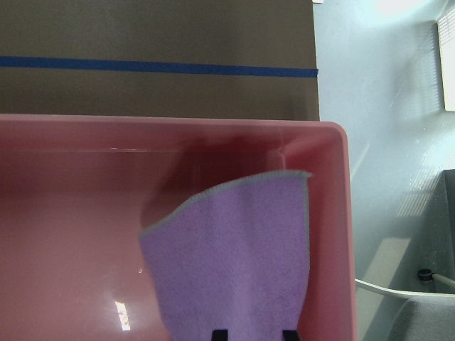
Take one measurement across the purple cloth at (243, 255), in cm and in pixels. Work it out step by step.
Physical size ≈ 14.9 cm
Edge pixels: (144, 257), (309, 255)
Size in the image = √((309 - 144)² + (257 - 255)²) = 165 px
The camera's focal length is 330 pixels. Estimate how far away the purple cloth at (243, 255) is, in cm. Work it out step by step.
Distance = focal length · physical size / size in the image = 330 · 14.9 / 165 = 29.8 cm
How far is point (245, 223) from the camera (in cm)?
29.0
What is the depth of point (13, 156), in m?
0.296
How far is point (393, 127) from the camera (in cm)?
136.9
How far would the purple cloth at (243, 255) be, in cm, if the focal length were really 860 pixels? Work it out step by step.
Distance = focal length · physical size / size in the image = 860 · 14.9 / 165 = 77.7 cm
